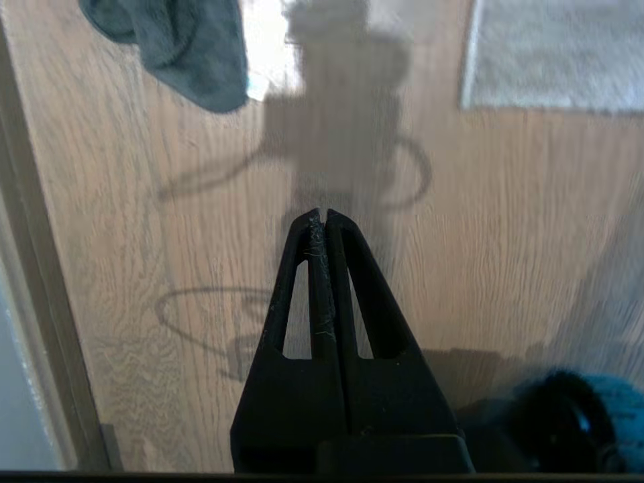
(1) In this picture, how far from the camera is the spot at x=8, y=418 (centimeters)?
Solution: 40.9 cm
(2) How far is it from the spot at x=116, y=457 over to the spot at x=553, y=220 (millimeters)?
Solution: 632 mm
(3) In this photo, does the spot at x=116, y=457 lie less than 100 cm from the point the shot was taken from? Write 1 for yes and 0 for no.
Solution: 1
